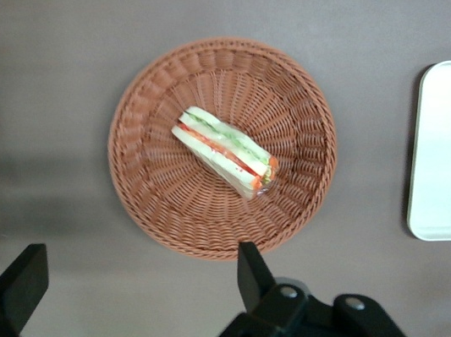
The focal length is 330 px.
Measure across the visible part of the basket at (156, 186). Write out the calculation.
Actual size ~ 29.1 cm
Edges: (112, 177), (332, 120)
Size in the image = sqrt((332 - 112)**2 + (177 - 120)**2) = 227 px
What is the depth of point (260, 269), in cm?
12.1
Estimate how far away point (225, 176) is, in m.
0.394
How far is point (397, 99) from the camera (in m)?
0.465
